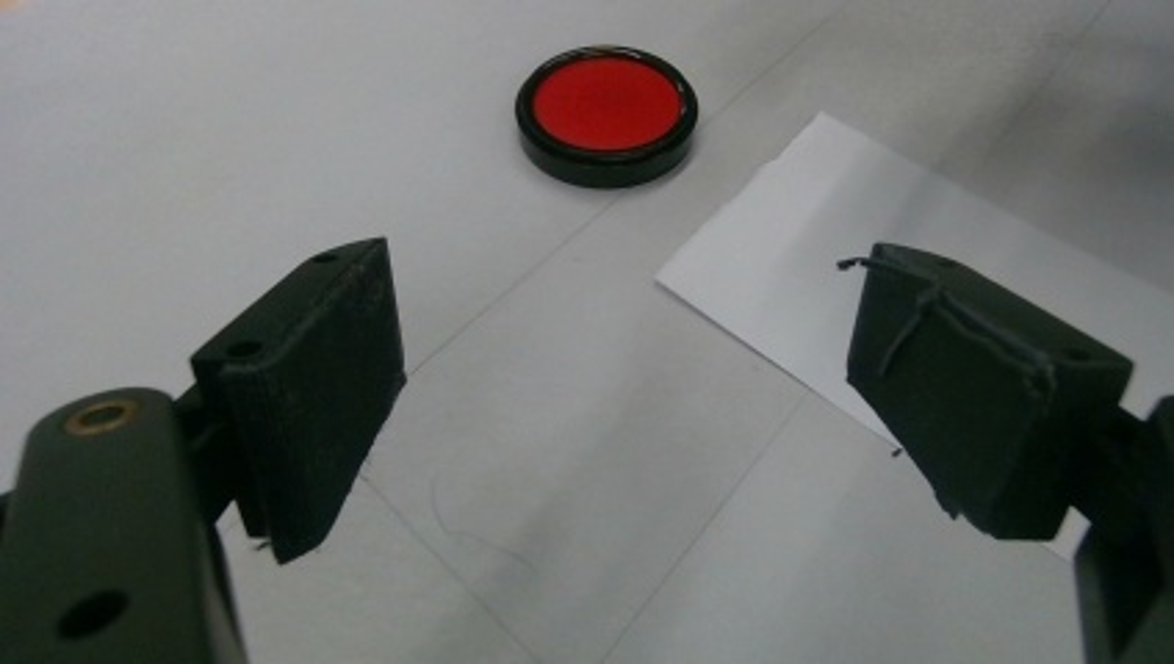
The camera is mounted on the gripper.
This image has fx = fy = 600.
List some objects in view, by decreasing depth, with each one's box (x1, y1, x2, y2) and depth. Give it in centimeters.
red and black disc: [515, 47, 698, 188], 22.3 cm
white paper sheet: [659, 116, 1174, 443], 20.0 cm

